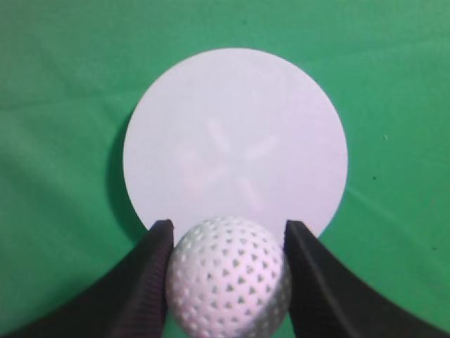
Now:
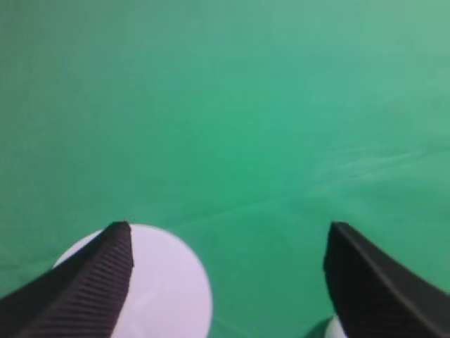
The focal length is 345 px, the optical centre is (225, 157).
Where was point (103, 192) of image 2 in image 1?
[218, 11]
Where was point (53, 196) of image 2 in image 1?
[155, 12]
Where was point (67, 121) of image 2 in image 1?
out of view
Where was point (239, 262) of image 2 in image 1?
[397, 124]
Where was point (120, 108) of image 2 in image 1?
out of view
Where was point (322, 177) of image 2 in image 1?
out of view
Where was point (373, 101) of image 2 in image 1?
out of view
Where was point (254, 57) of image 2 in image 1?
out of view
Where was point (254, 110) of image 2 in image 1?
out of view
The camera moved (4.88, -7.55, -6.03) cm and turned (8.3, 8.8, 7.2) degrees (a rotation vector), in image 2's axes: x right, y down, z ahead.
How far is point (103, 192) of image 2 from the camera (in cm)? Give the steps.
Match in image 1: (218, 11)
Lens distortion: small
Without the rotation = (218, 11) rotated by (-8.3, -8.8, -7.2) degrees = (151, 70)
Shift in y = 70 - 192 = -122 px
Pixels from centre = 70 - 157 = -87 px
Depth = (focal length * move down - pixels from centre * move ahead) / shift = (345 * (-7.55) - (-87) * (-6.03)) / (-122) = (-2604.75 - 524.61) / (-122) = -3129.36 / (-122) = 25.7 cm
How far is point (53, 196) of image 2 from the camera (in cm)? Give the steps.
Match in image 1: (155, 12)
Lens distortion: small
Without the rotation = (155, 12) rotated by (-8.3, -8.8, -7.2) degrees = (88, 75)
Shift in y = 75 - 196 = -121 px
Pixels from centre = 75 - 157 = -82 px
Depth = (focal length * move down - pixels from centre * move ahead) / shift = (345 * (-7.55) - (-82) * (-6.03)) / (-121) = (-2604.75 - 494.46) / (-121) = -3099.21 / (-121) = 25.6 cm
